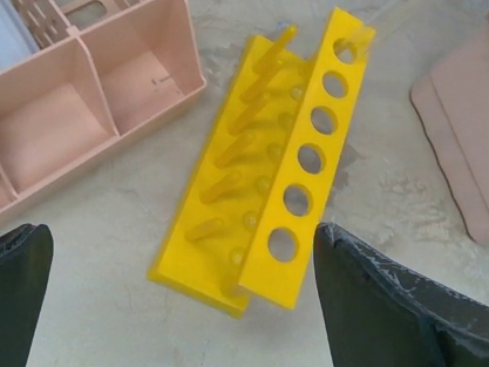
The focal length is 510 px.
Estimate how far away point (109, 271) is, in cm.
36.4
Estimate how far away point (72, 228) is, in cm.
36.5
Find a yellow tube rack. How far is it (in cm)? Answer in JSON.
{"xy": [259, 236], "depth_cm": 30.7}
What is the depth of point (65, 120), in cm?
36.1
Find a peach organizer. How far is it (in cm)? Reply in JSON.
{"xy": [114, 39], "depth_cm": 36.1}
